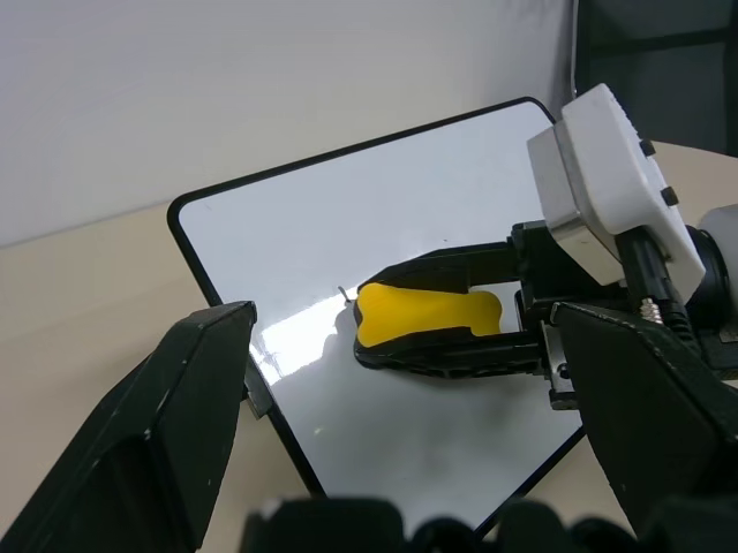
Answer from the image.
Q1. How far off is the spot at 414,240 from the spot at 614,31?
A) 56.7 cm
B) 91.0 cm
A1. B) 91.0 cm

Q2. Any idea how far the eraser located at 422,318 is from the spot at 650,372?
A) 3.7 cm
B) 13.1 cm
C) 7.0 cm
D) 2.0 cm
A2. B) 13.1 cm

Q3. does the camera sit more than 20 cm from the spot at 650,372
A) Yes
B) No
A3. B) No

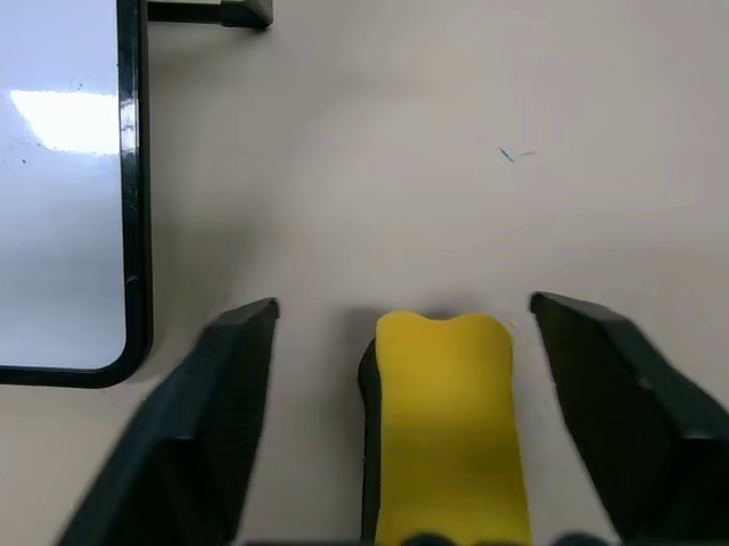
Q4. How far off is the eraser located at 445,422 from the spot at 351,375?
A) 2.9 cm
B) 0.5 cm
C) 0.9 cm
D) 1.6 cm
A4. A) 2.9 cm

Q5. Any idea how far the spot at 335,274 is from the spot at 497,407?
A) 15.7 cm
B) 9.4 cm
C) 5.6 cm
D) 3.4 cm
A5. C) 5.6 cm

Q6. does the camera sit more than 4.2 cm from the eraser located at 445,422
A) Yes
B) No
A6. A) Yes

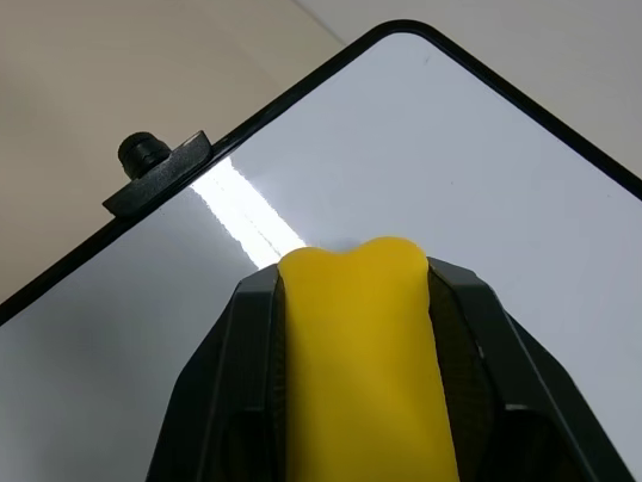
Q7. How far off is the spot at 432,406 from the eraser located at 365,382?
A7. 1.2 cm.

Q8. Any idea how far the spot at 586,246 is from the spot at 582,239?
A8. 0.2 cm.

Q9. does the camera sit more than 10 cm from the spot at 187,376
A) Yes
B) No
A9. B) No

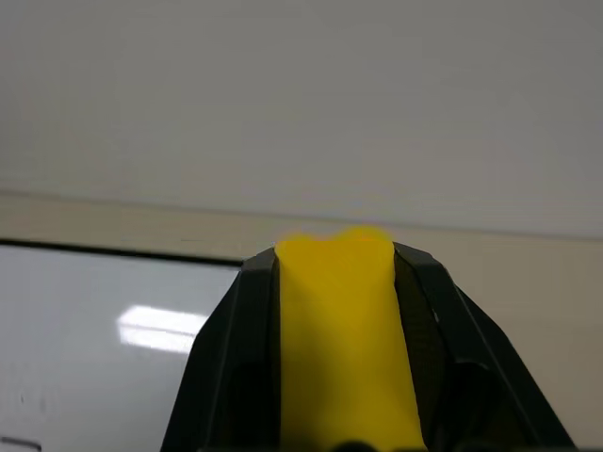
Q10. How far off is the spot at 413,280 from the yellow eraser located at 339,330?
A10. 2.0 cm.

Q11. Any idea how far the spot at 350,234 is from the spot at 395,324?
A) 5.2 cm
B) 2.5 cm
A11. B) 2.5 cm

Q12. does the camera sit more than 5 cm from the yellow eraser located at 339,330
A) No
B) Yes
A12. B) Yes

